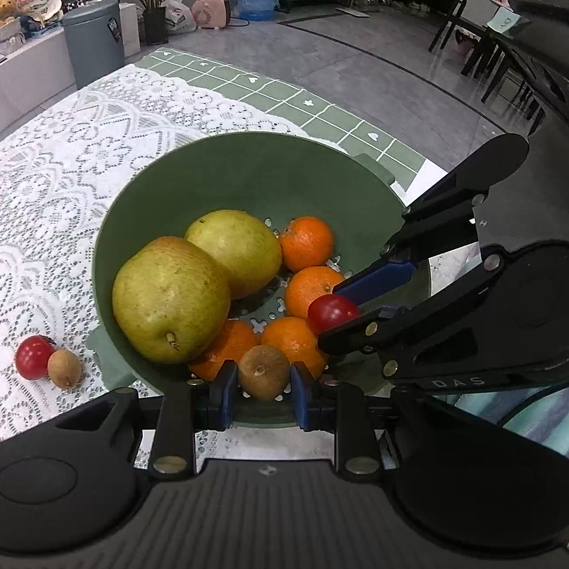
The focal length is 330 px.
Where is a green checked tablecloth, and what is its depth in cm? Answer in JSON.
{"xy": [309, 109], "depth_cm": 38.1}
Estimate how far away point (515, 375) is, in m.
0.074
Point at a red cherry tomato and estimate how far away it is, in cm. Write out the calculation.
Position in the image: (333, 312)
Opposite edges: (307, 321), (351, 301)
Span in the image = √((351 − 307)² + (321 − 301)²) = 48 px
Real span ≈ 2.8 cm
Depth = focal length × real span / span in the image = 330 × 2.8 / 48 = 19.2 cm
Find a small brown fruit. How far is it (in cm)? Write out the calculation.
Position in the image: (264, 372)
Opposite edges: (264, 344), (264, 400)
Span in the image = 400 − 344 = 56 px
Real span ≈ 2.6 cm
Depth = focal length × real span / span in the image = 330 × 2.6 / 56 = 15.3 cm
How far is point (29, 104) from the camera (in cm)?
96.5
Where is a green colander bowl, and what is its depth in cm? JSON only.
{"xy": [247, 174], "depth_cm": 24.1}
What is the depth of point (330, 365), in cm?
19.4
